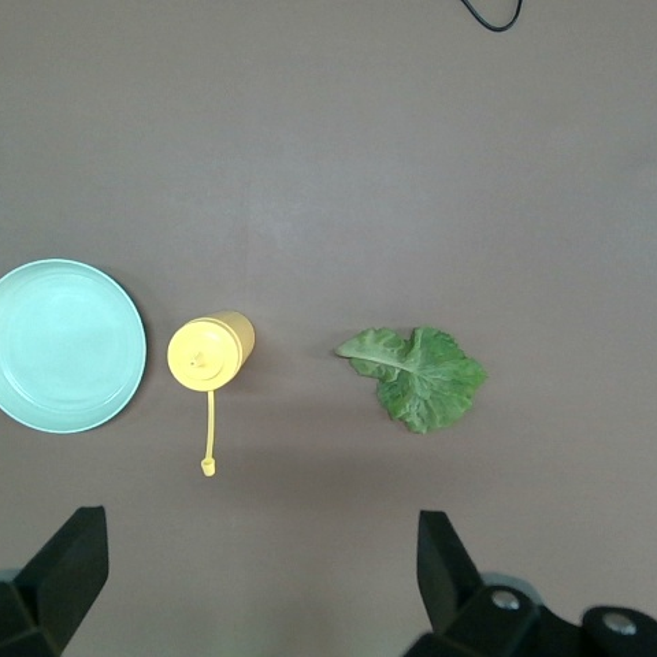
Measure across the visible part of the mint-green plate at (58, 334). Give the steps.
Physical span ≈ 19.6 cm
Opposite edges: (58, 260), (58, 431)
Apparent span = 431 - 260 = 171 px
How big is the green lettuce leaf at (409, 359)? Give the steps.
Physical span ≈ 13.9 cm
Opposite edges: (382, 328), (459, 418)
Apparent span = sqrt((459 - 382)^2 + (418 - 328)^2) = 118 px
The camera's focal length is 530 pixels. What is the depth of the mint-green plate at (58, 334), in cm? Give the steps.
Distance from the camera = focal length * physical span / apparent span = 530 * 19.6 / 171 = 60.7 cm
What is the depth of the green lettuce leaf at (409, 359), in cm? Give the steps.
Distance from the camera = focal length * physical span / apparent span = 530 * 13.9 / 118 = 62.4 cm
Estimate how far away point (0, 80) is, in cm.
59.7
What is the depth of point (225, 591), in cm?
64.6
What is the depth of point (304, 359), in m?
0.622
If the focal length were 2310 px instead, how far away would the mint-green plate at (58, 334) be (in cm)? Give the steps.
Distance from the camera = focal length * physical span / apparent span = 2310 * 19.6 / 171 = 264.8 cm
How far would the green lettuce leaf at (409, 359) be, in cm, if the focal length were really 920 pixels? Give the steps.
Distance from the camera = focal length * physical span / apparent span = 920 * 13.9 / 118 = 108.4 cm
